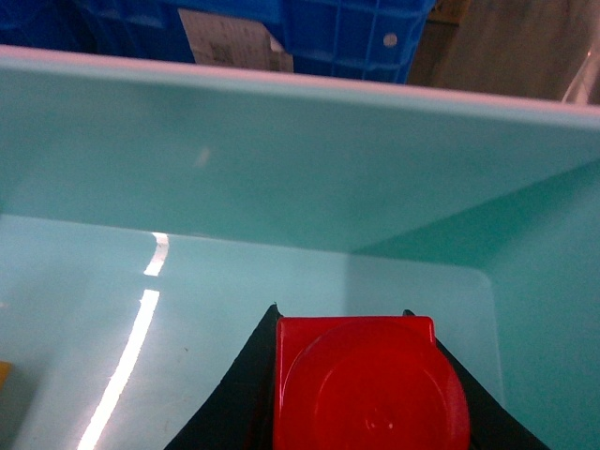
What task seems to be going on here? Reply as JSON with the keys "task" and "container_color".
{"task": "reaching into a bin with a gripper, perhaps to pick or place something", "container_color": "teal"}
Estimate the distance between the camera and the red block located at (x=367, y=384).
6.3 cm
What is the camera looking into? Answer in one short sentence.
It is looking into a teal plastic bin with a smooth, light-coloured floor.
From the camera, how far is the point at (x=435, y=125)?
10.8 cm
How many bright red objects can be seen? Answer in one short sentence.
There is one bright red object, at the bottom of the photo.
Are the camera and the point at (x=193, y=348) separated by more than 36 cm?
No
